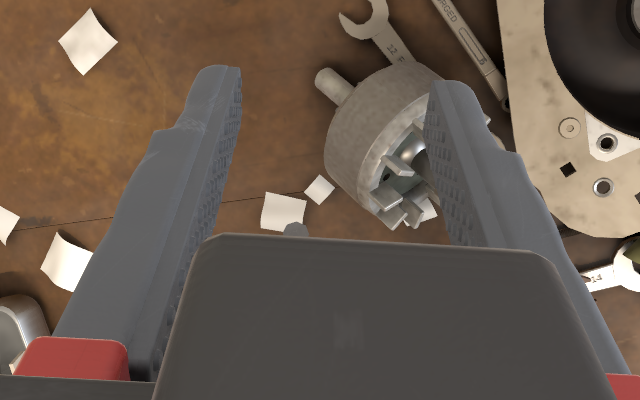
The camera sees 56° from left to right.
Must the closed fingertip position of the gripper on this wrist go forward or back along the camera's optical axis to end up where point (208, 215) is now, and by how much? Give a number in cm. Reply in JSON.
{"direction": "back", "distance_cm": 4.5}

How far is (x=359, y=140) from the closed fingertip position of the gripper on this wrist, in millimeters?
86

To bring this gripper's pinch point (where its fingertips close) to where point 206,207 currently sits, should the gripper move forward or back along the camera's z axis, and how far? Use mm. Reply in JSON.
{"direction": "back", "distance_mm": 52}

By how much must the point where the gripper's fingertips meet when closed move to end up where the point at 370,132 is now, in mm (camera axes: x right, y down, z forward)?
(17, -1, 82)

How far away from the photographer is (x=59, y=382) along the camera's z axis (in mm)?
63

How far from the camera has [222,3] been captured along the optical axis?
12.40 inches

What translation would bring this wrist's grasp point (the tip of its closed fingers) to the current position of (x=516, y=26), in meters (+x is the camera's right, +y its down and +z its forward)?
(0.080, -0.047, 0.091)

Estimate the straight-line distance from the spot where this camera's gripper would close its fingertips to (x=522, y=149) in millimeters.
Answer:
133

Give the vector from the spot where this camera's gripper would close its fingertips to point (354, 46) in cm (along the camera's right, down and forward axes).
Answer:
(1.4, -5.1, 14.1)

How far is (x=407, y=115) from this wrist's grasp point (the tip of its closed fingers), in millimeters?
84

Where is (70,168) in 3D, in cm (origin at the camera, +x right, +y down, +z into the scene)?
(-14.6, -1.8, 35.1)

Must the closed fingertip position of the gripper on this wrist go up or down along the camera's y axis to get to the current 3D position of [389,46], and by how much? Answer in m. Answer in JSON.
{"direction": "up", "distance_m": 0.050}

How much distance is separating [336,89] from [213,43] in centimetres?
7.5

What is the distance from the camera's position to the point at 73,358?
0.246 ft

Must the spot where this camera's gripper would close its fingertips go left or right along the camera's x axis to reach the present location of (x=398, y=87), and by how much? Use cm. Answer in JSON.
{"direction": "right", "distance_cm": 2.9}

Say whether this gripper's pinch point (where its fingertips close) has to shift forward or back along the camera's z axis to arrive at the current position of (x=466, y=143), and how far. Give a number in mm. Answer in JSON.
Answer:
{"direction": "back", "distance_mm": 33}

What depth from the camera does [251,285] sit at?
0.150ft

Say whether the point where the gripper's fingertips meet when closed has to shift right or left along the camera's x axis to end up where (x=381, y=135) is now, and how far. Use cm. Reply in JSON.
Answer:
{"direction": "right", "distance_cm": 2.1}

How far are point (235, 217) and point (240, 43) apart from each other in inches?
3.75
